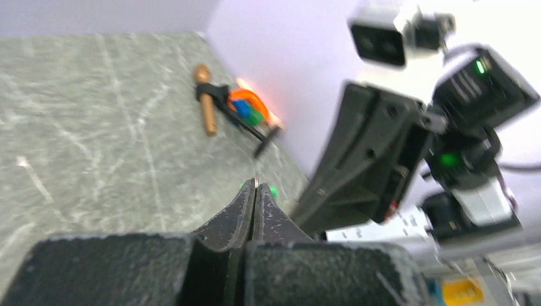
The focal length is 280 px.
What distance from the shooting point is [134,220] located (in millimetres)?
529

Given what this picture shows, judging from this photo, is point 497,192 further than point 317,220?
Yes

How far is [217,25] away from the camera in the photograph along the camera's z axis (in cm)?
93.0

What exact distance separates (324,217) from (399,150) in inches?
2.85

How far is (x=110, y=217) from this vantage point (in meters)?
0.508

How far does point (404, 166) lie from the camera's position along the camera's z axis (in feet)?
0.702

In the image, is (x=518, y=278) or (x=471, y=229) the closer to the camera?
(x=471, y=229)

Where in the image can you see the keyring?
[256,178]

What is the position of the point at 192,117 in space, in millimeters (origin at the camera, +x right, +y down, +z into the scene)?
(-208, -100, 741)

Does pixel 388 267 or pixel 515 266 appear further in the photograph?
pixel 515 266

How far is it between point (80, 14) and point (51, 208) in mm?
454

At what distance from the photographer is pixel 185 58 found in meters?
0.843

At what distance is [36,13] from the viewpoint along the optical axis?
0.570 metres

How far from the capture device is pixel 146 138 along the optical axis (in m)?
0.633

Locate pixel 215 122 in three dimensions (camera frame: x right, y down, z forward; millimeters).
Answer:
(-154, -93, 782)

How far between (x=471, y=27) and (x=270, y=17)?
503mm

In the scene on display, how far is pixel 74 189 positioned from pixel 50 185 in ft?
0.116

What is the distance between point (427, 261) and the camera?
0.770m
